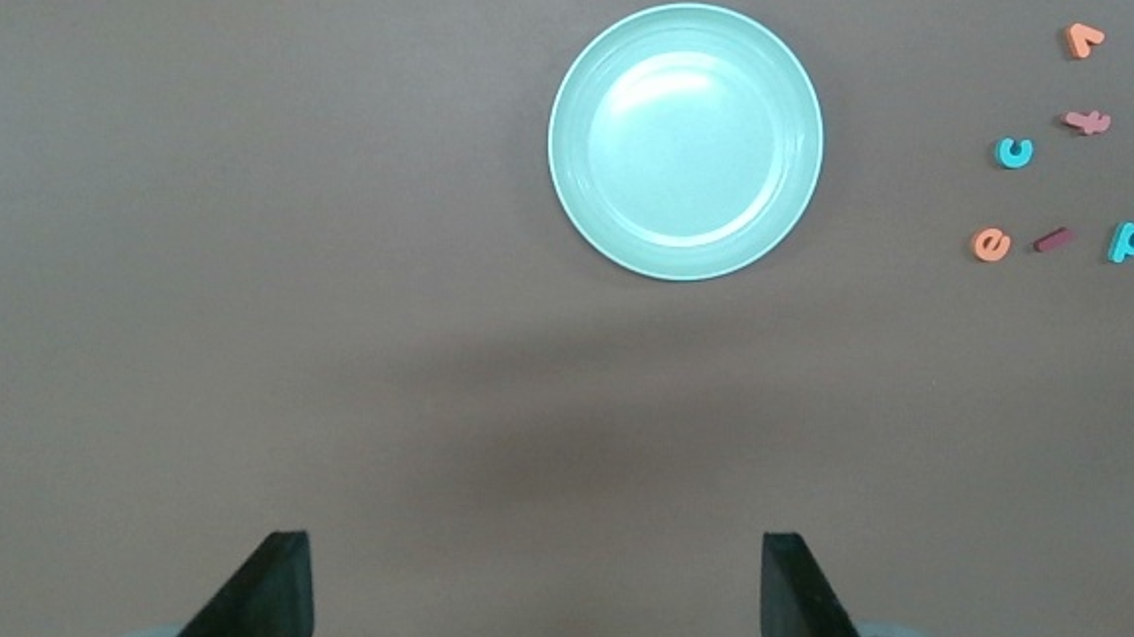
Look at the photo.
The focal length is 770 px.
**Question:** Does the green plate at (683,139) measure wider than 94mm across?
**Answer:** yes

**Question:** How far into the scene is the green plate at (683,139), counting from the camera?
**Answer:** 568mm

